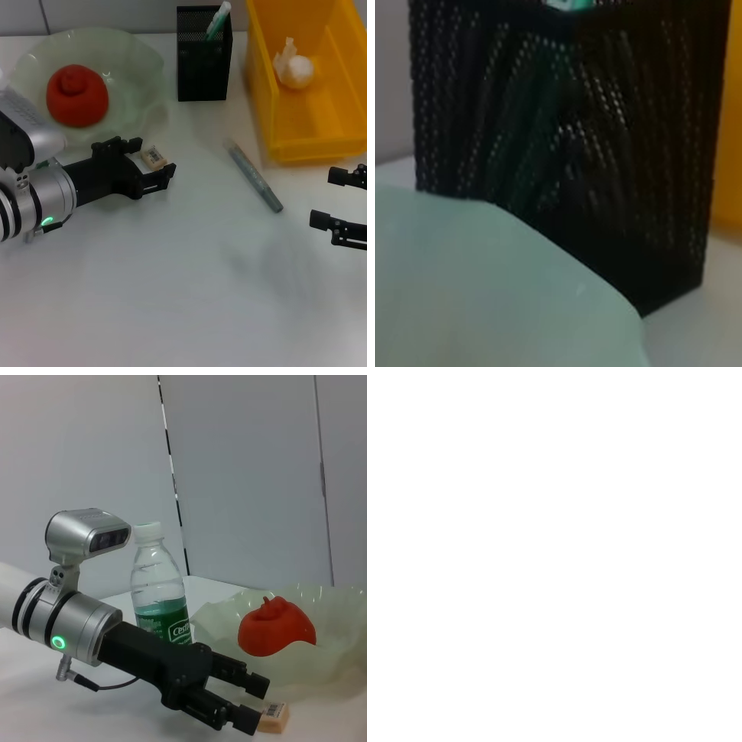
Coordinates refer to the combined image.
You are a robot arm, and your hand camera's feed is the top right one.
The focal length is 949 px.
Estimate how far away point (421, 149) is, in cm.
30.4
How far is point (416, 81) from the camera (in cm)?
29.5
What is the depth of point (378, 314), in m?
0.257
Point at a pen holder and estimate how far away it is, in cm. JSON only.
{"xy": [588, 124], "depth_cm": 26.4}
